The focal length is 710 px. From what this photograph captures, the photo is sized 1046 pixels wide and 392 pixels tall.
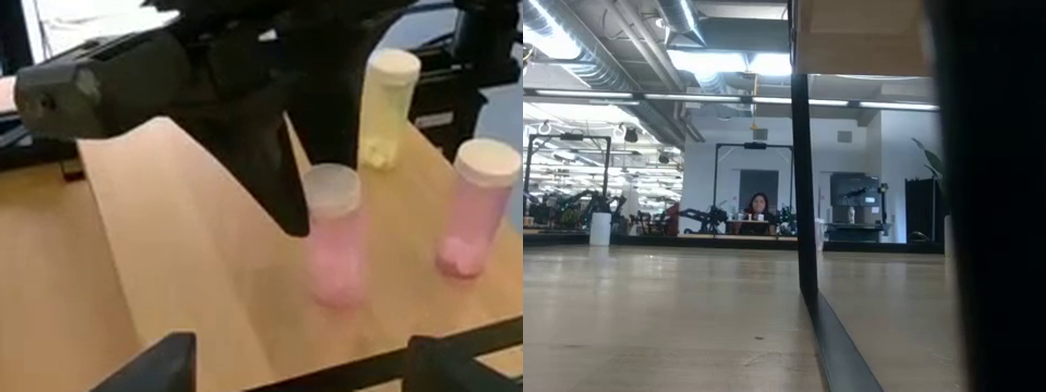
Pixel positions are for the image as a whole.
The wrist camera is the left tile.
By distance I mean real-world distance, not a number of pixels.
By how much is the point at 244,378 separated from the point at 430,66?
588 millimetres

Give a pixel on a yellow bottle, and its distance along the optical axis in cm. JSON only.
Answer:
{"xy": [386, 109], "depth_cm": 38.0}

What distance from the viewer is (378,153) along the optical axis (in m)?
0.40

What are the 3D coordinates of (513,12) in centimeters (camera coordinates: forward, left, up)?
(74.9, -25.9, 18.8)

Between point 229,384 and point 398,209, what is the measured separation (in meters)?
0.14

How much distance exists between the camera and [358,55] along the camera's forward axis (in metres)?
0.27

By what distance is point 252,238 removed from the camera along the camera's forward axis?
1.143 feet

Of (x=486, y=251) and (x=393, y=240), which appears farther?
(x=393, y=240)

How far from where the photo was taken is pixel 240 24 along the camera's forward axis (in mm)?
233

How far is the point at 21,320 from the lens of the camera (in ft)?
1.62

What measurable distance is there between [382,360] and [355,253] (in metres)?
0.06

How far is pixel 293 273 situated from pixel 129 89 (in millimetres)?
157

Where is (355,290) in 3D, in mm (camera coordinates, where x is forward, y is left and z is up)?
(309, -41, -42)

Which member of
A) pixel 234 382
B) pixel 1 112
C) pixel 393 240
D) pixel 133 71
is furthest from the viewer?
pixel 1 112

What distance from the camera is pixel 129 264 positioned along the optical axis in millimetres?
331

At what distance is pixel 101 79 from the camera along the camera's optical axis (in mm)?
194

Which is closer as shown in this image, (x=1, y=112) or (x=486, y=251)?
(x=486, y=251)

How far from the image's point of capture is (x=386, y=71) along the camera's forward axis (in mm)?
365
